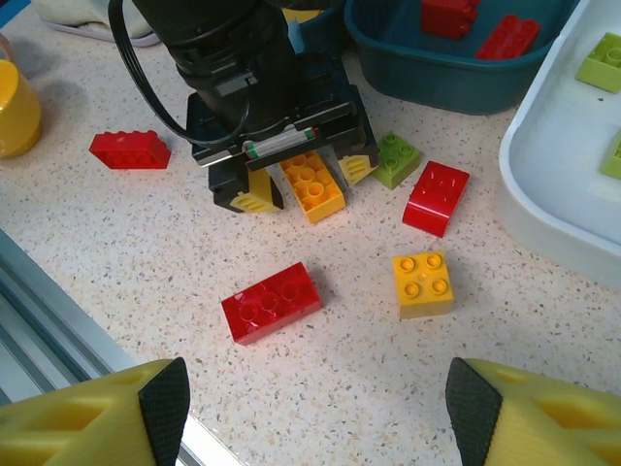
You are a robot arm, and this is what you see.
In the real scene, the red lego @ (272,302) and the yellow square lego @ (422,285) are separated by 10.0 cm, point to point.
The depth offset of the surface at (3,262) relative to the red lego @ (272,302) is 10.3 cm.
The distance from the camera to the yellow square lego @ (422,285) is 22.7 cm.
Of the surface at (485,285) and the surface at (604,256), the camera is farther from the surface at (485,285).
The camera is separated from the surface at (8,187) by 39.5 cm.
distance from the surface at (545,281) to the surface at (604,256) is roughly 5.2 cm
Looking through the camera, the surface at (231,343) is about 27.7 cm away.
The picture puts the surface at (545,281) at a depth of 25.0 cm.
